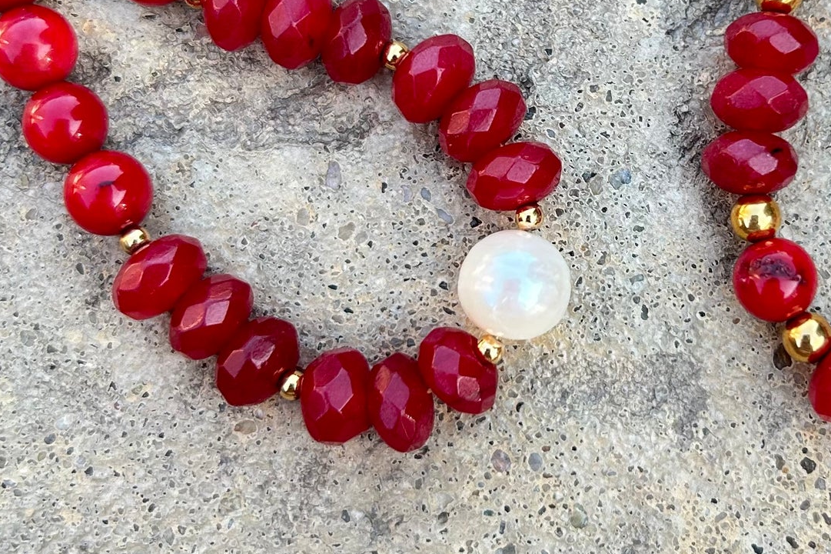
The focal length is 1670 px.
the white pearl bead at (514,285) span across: 1 cm
